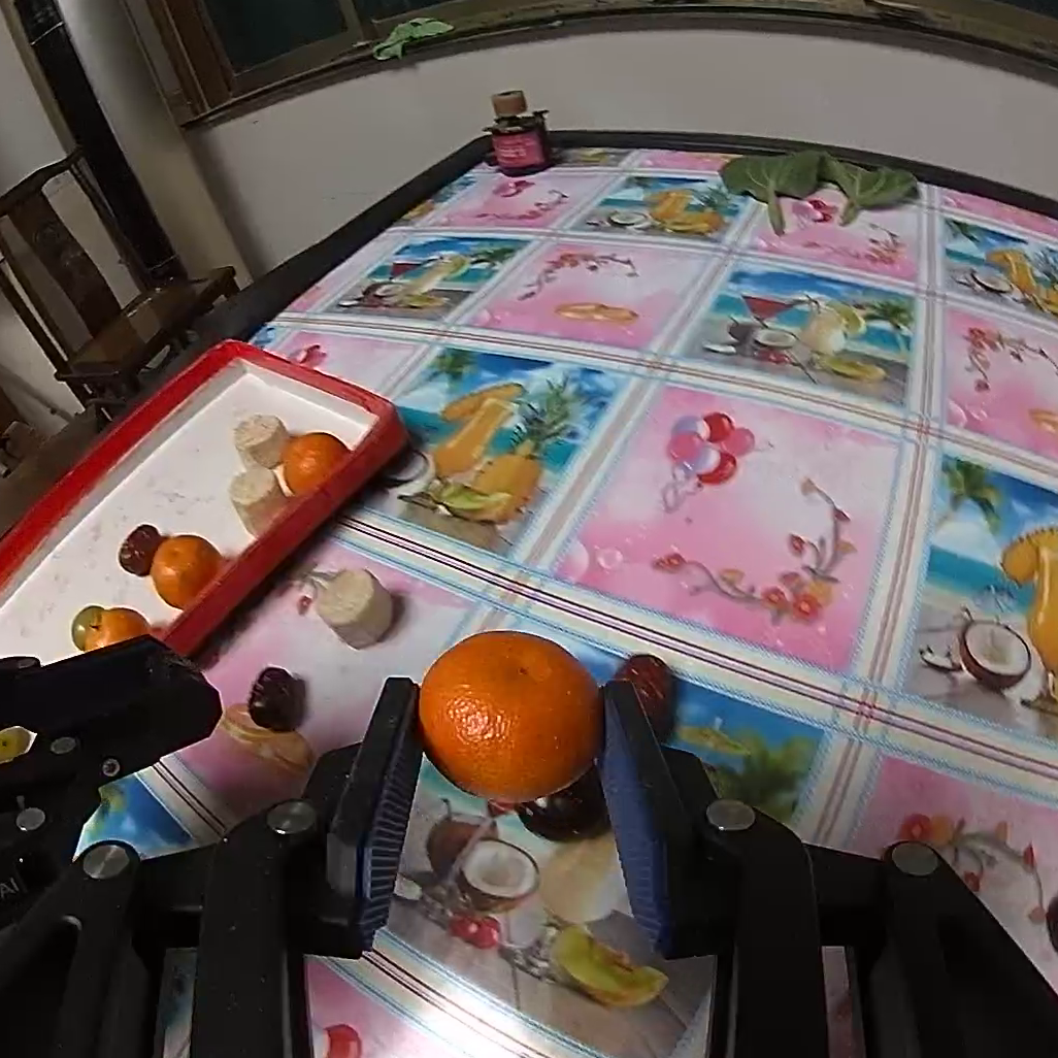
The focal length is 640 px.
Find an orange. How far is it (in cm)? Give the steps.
Pixel: (507, 706)
Edge pixels: (419, 716), (600, 716)
Apparent size = 600 - 419 = 181 px
Actual size ~ 3.3 cm
Distance from the camera = focal length * actual size / apparent size = 640 * 3.3 / 181 = 11.7 cm
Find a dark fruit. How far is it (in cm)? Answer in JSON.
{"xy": [278, 692], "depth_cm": 23.7}
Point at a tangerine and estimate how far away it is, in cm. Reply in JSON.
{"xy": [187, 562], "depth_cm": 27.0}
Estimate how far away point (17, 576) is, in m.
0.345
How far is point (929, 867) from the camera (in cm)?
6.1
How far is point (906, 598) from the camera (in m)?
0.211
